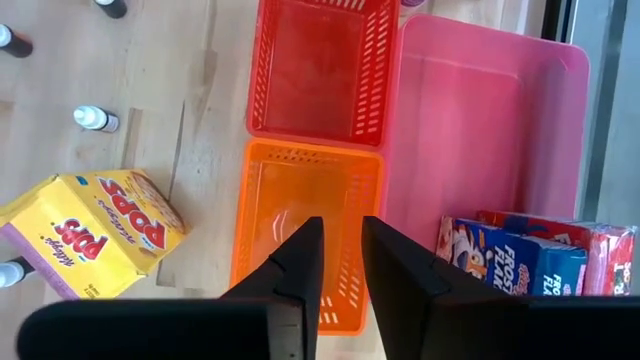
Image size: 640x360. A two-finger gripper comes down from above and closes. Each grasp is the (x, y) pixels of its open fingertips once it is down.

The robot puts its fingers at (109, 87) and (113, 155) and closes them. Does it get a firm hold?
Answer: No

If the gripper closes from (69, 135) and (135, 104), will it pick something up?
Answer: Yes

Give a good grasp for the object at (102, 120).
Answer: [[75, 128], [131, 112]]

